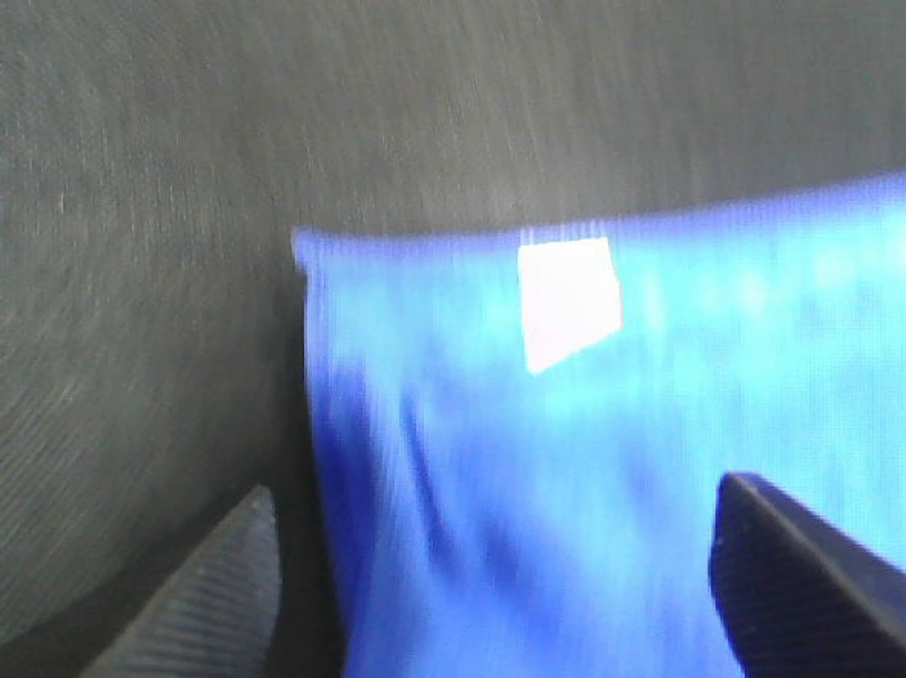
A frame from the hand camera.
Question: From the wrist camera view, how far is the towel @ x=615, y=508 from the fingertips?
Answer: ~7.0 centimetres

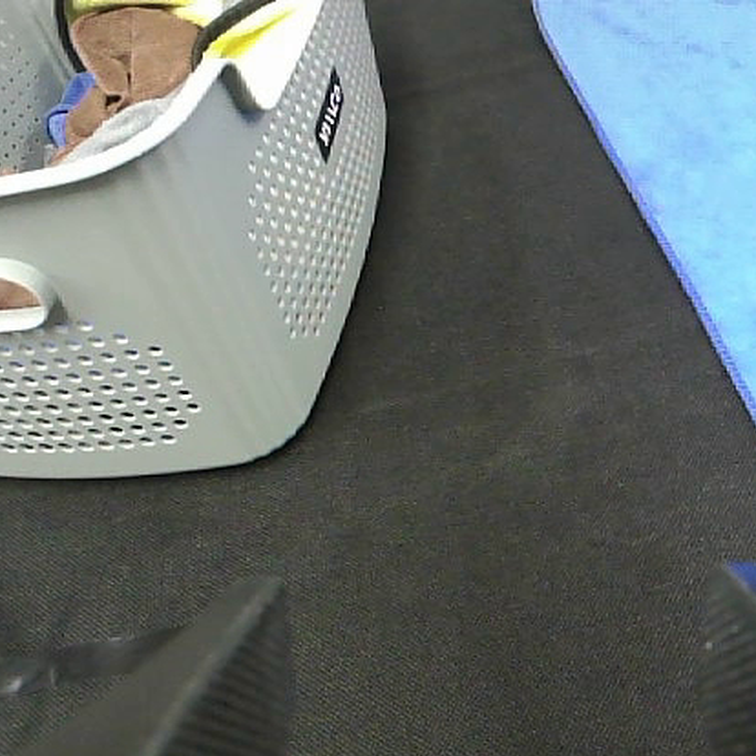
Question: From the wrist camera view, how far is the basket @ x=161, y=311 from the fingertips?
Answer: ~27.3 centimetres

